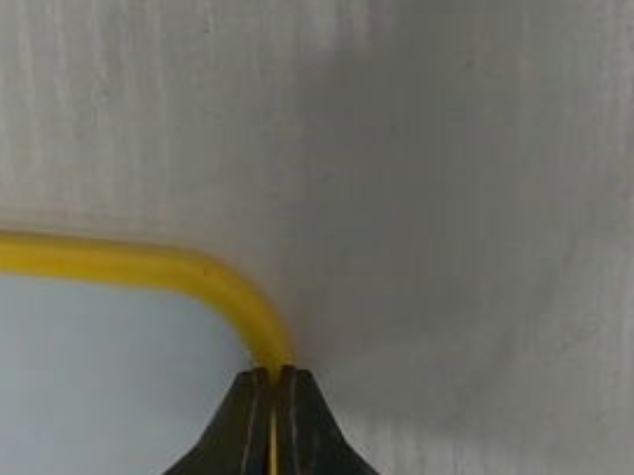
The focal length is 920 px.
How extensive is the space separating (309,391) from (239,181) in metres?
0.034

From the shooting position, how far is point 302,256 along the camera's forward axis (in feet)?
0.471

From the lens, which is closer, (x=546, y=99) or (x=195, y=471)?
(x=195, y=471)

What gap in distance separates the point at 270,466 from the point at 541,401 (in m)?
0.055

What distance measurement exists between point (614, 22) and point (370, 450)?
3.02 inches

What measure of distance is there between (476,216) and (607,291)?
0.073ft

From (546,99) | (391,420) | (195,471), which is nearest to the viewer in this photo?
(195,471)

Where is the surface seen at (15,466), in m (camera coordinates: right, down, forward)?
(-0.058, 0.044, 0.170)

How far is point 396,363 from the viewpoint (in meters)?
0.146

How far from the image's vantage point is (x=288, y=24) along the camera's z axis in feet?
0.434

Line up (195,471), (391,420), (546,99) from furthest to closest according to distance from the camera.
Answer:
(391,420)
(546,99)
(195,471)

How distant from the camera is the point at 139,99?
140mm

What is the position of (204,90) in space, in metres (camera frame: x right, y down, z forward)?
(-0.017, -0.022, 0.138)

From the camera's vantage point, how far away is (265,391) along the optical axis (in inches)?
5.25

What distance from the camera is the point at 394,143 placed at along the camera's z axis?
13.5 cm

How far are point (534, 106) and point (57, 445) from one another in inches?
4.08

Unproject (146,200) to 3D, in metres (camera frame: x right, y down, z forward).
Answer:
(-0.027, -0.006, 0.146)

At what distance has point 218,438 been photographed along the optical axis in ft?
0.362

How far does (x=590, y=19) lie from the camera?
0.408 feet

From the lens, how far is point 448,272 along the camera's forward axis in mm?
140

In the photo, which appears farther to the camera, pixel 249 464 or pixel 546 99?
pixel 546 99

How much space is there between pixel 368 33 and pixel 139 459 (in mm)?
86

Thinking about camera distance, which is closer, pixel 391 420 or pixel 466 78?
pixel 466 78
